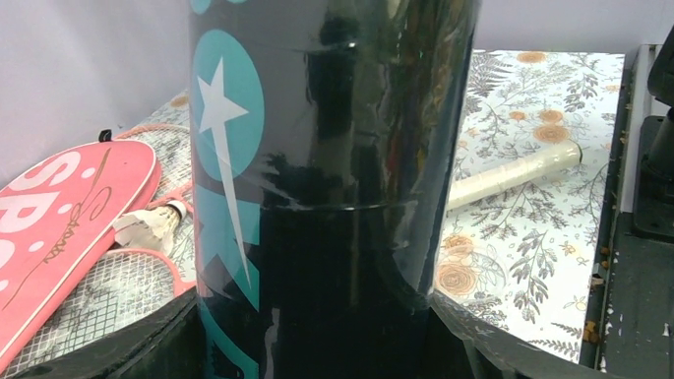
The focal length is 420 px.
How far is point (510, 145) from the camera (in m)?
0.509
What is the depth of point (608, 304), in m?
0.340
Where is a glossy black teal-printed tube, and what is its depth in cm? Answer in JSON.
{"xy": [328, 79], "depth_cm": 7.3}
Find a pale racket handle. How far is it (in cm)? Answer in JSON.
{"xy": [556, 157], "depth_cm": 42.9}
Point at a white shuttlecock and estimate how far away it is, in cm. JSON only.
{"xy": [145, 226], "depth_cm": 45.3}
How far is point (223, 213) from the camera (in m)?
0.088
